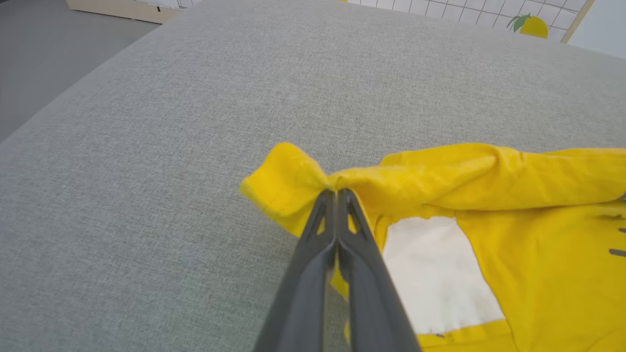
- what is distance between point <156, 138> and point <375, 82>
Use inches. No need to be exact. Just the number.
= 7
- What depth would a depth sensor at the camera report for point <608, 84> (inches)? No need to be exact. Just the number.
= 10
- When you look at this picture and think about how far things are from the camera, which would you say is nearer, point <64, 279> or point <157, 8>?
= point <64, 279>
- What's the camera's distance to point <375, 82> (inches)? No need to be exact. Just the number.
= 10
- From this vantage point, how far off is point <143, 174> (inches)? No need to be exact. Just the number.
= 7
- camera to point <156, 138> distance pls
Use inches. No need to be exact. Just the number.
= 8
- Estimate the distance from the camera to point <59, 176>. Use inches. No need to be exact. Just the number.
= 8
